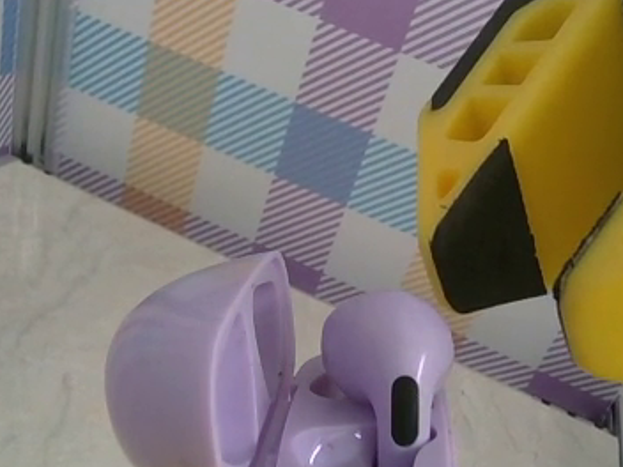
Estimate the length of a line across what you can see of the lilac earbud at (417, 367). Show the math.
Real size ≈ 1.3 cm
Edges: (355, 399), (451, 350)
Apparent size = √((451 − 355)² + (399 − 350)²) = 108 px
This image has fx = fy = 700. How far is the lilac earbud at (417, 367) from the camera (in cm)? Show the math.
Depth = focal length × real size / apparent size = 700 × 1.3 / 108 = 8.4 cm
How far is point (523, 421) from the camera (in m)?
0.666
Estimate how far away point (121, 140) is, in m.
0.811
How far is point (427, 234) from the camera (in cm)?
10.6
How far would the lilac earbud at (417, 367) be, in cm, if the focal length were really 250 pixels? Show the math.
Depth = focal length × real size / apparent size = 250 × 1.3 / 108 = 3.0 cm
